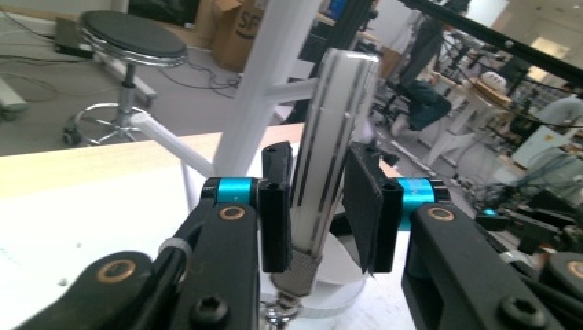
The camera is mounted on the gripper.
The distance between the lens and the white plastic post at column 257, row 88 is 0.134 metres.
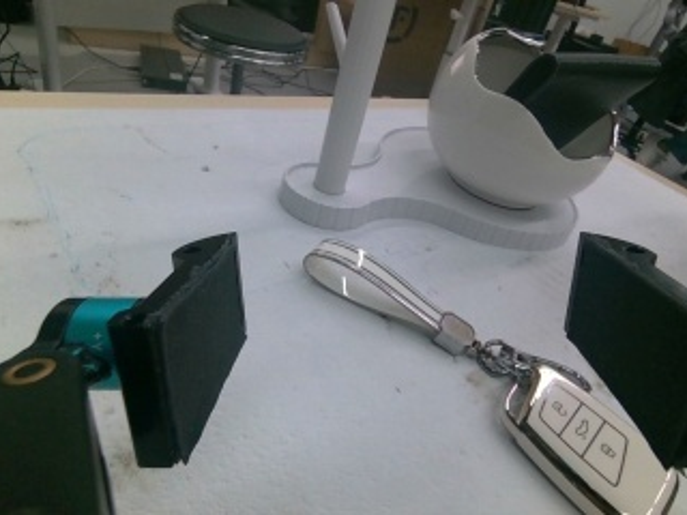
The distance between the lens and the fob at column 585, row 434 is 0.174 metres.
